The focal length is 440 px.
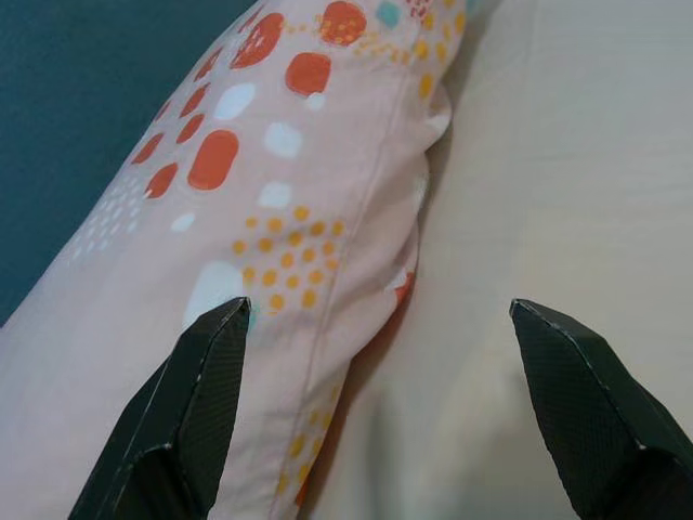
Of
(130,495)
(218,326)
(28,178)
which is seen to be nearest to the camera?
(130,495)

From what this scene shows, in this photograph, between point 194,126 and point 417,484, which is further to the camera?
point 194,126

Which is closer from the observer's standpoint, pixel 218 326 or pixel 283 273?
pixel 218 326

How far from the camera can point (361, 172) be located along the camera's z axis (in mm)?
228

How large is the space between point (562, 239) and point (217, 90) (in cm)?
19.9

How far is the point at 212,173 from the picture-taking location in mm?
208

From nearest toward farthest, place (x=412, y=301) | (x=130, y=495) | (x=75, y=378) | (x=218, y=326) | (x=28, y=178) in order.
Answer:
(x=130, y=495) → (x=218, y=326) → (x=75, y=378) → (x=412, y=301) → (x=28, y=178)

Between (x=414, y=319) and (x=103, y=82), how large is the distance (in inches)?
18.53

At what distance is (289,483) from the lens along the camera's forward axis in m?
0.197

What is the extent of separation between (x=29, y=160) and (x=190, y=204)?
1.140 feet

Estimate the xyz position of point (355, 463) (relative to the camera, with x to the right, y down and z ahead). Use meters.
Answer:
(0.004, 0.095, 0.199)

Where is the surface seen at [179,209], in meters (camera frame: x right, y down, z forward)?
(-0.076, -0.020, 0.200)

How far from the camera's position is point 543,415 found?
9.7 centimetres

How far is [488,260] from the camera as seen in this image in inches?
8.42

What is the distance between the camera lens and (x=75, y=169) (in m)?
0.465

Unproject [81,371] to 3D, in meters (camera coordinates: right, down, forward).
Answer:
(-0.100, 0.045, 0.166)

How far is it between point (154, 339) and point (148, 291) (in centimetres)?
2.1

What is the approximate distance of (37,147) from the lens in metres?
0.443

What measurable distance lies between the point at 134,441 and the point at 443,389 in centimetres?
15.0

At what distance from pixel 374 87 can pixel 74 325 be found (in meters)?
0.190

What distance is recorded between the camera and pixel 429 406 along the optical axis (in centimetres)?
19.2

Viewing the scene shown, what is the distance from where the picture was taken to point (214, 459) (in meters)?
0.080

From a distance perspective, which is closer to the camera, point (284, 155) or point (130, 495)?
point (130, 495)
